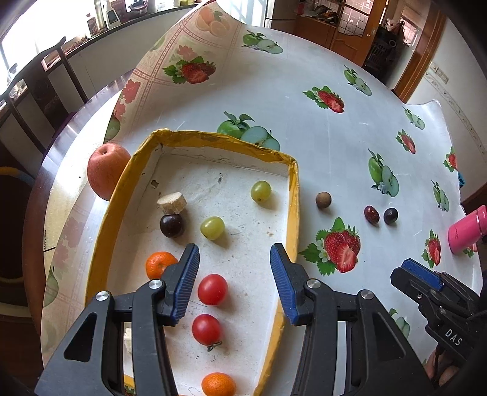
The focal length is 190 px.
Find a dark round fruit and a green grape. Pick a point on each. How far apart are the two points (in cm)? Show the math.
Dark round fruit: at (171, 224), depth ≈ 18.9 cm
Green grape: at (212, 227), depth ≈ 19.3 cm
Gap in the image plane ≈ 4.3 cm
Depth gap = 19.3 − 18.9 = 0.4 cm
Distance = √(gap in the image plane² + depth gap²) = √(4.3² + 0.4²) = 4.3 cm
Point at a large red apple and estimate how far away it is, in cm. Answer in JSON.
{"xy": [109, 160], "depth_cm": 17.7}
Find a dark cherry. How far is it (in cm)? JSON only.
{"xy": [373, 216], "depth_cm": 21.6}
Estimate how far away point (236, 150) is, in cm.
22.8
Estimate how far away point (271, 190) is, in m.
0.236
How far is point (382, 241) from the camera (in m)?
0.213
